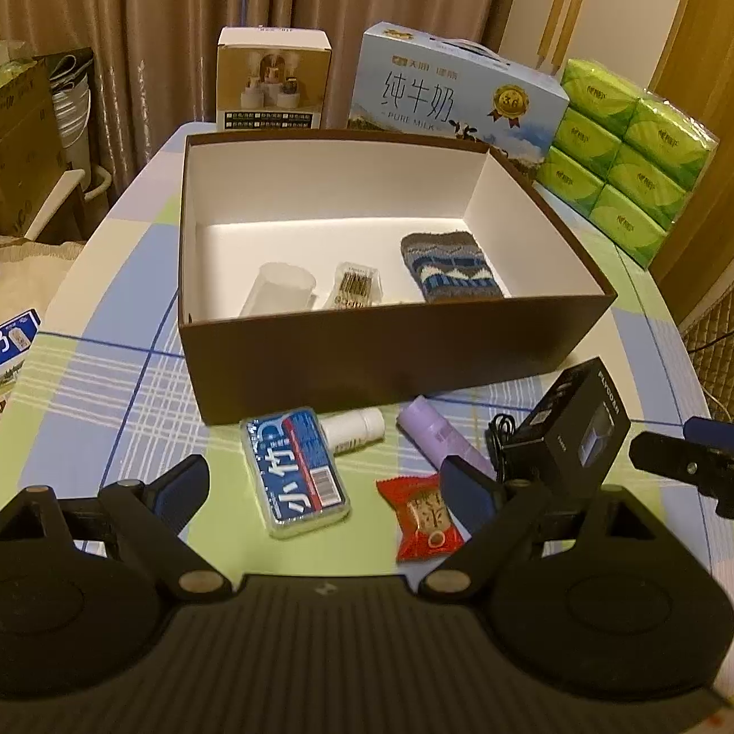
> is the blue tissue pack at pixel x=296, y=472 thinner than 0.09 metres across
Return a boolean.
True
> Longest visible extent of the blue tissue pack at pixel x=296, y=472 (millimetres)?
82 millimetres
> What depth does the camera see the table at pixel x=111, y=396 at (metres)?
0.310 metres
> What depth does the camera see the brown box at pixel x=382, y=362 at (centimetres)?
28.3 centimetres
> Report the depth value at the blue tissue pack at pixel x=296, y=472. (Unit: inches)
10.5 inches
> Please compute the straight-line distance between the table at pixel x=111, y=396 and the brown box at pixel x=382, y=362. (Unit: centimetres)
21.5 centimetres
